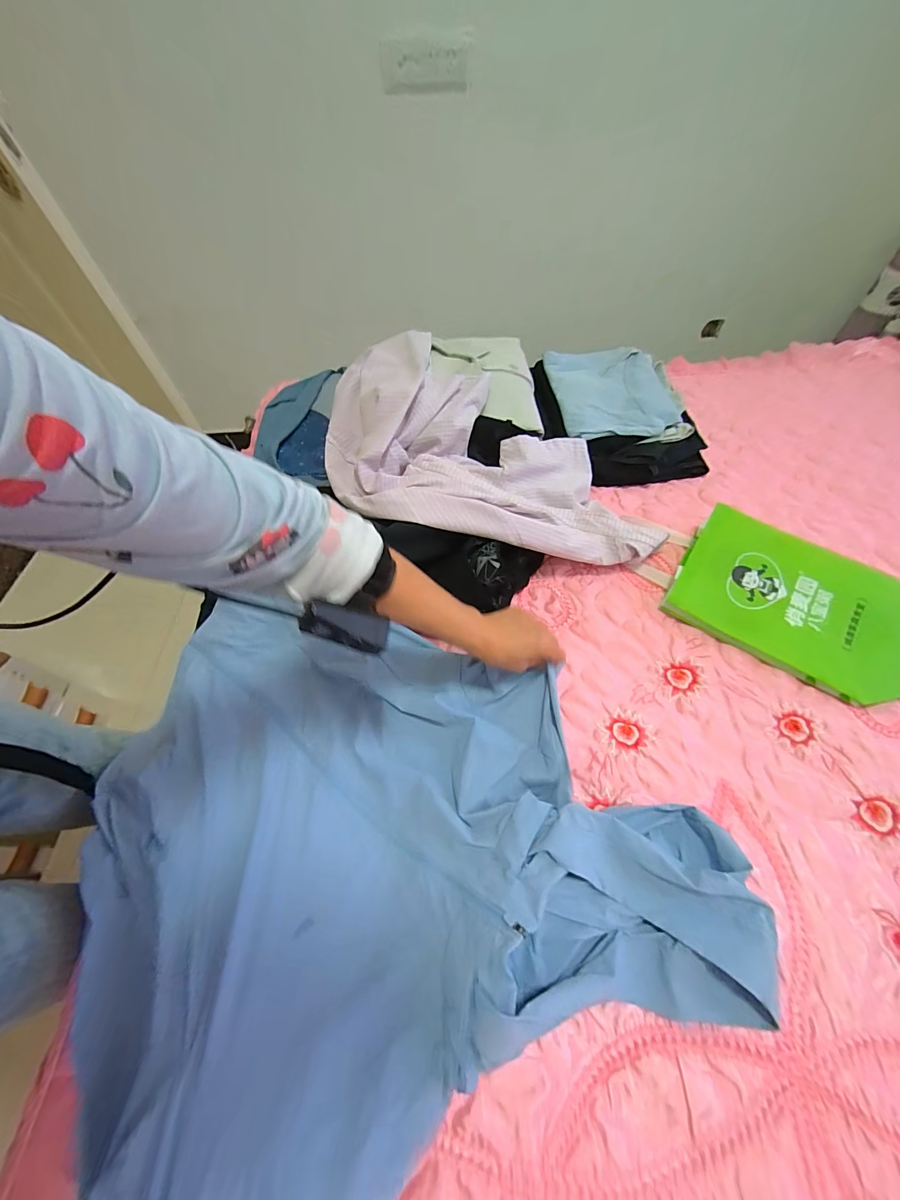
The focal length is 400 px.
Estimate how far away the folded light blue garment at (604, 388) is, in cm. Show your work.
Endpoints: (554, 398), (676, 391)
Real size ≈ 24.7 cm
Size in the image = √((676 - 554)² + (398 - 391)²) = 122 px
Depth = focal length × real size / size in the image = 400 × 24.7 / 122 = 81.0 cm
